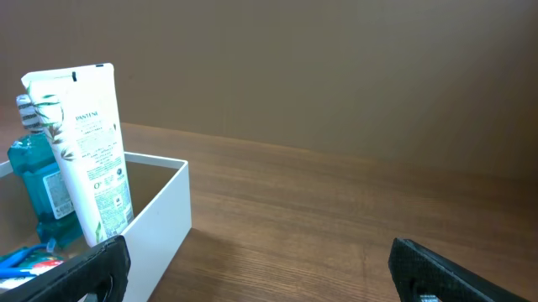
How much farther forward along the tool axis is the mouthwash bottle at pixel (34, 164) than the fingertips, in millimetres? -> 168 millimetres more.
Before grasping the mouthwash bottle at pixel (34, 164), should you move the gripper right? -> No.
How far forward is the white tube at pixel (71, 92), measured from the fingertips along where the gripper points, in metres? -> Something like 0.150 metres.
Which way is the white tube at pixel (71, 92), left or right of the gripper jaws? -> Left, no doubt.
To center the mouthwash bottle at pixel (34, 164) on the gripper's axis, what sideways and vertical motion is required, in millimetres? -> The gripper should go 235 millimetres left and 56 millimetres down.
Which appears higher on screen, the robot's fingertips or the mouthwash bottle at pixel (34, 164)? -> The mouthwash bottle at pixel (34, 164) is higher in the picture.
